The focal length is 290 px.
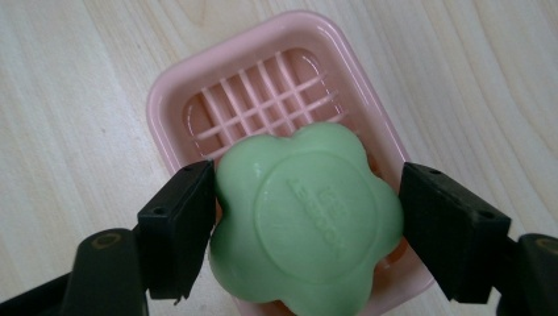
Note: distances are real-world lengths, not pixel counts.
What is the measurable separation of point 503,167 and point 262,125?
123mm

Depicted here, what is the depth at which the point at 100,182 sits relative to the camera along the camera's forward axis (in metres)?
0.139

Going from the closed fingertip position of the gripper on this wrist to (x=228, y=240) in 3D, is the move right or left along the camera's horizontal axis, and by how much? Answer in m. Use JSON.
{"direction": "left", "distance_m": 0.022}

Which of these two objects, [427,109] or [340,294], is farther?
[427,109]

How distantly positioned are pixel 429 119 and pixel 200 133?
0.373 ft

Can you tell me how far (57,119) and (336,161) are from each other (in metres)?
0.142

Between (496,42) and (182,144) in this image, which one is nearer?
(182,144)

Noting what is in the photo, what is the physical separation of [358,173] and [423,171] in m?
0.021

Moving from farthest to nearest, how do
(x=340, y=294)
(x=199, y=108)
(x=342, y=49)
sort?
(x=199, y=108) > (x=342, y=49) > (x=340, y=294)

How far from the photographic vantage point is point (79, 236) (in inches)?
5.43

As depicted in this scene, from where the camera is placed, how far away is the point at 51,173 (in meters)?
0.139

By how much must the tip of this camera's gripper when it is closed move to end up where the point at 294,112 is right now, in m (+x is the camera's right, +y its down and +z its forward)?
(-0.001, -0.028, 0.027)

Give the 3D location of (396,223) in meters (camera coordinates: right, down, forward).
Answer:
(0.032, 0.018, 0.077)

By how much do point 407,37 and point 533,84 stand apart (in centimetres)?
6.9

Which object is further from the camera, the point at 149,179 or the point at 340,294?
the point at 149,179

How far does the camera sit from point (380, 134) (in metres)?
0.111

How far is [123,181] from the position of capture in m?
0.140

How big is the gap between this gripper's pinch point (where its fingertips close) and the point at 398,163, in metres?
0.038

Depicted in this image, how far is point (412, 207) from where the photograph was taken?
8.2 cm

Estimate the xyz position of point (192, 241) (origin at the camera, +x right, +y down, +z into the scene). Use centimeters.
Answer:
(-2.2, 2.1, 7.3)

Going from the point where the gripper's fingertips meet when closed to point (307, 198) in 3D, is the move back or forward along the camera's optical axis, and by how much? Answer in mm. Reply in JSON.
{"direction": "back", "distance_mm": 41}

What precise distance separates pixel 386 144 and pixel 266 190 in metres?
0.061

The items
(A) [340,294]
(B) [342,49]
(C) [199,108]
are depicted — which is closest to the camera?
(A) [340,294]

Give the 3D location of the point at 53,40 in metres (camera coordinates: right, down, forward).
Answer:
(-0.112, -0.059, 0.141)

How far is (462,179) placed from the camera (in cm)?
14.3

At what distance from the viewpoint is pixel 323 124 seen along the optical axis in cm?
8.0

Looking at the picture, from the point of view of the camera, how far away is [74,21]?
0.465 feet
